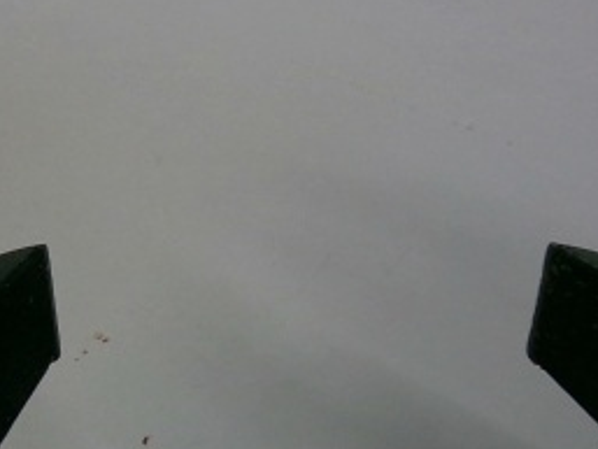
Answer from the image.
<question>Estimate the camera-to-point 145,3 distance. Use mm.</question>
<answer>266mm</answer>
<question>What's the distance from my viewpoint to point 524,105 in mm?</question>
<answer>202mm</answer>
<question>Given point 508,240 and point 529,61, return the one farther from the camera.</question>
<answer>Point 529,61</answer>
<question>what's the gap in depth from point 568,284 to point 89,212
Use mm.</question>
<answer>83mm</answer>
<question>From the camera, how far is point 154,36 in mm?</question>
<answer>245mm</answer>
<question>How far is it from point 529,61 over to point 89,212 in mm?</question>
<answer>187mm</answer>
